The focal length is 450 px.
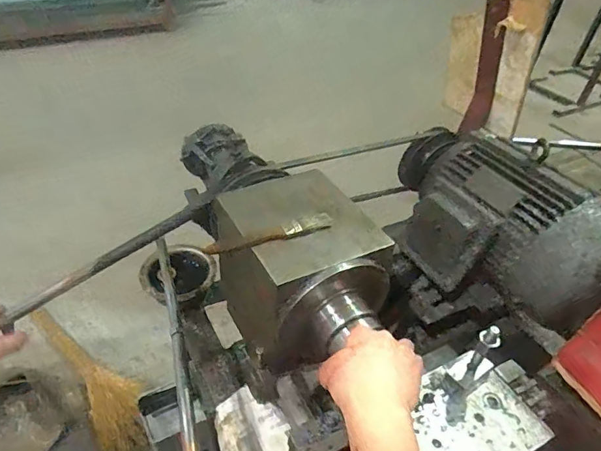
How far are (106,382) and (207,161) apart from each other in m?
0.99

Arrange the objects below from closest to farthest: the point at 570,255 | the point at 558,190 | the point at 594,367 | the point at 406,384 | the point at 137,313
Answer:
the point at 406,384 → the point at 594,367 → the point at 570,255 → the point at 558,190 → the point at 137,313

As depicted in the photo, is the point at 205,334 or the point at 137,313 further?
the point at 137,313

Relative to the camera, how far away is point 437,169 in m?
0.78

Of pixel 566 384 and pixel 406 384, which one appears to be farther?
pixel 566 384

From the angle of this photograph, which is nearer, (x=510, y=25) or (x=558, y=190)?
(x=558, y=190)

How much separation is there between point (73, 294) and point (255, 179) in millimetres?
1248

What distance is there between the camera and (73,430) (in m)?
1.30

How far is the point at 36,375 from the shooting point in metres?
1.42

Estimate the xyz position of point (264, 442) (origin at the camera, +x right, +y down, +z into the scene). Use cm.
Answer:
(-5.1, 30.1, 60.8)

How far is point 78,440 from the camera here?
128.6 cm

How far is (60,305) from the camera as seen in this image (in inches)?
60.81

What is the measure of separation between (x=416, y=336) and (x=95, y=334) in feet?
4.06

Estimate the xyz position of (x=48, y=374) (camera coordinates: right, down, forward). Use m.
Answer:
(-0.846, 0.500, 1.428)

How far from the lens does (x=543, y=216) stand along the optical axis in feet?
2.12

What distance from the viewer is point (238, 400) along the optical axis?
658 millimetres

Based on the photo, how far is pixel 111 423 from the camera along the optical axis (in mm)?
1300

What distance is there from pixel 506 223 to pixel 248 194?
1.213 feet

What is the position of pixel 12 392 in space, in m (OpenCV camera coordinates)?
(-0.925, 0.536, 1.354)

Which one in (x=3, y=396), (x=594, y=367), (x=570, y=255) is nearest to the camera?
(x=594, y=367)

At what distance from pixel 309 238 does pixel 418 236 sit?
0.25m

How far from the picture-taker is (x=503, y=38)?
0.86m

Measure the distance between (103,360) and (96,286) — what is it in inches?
10.40
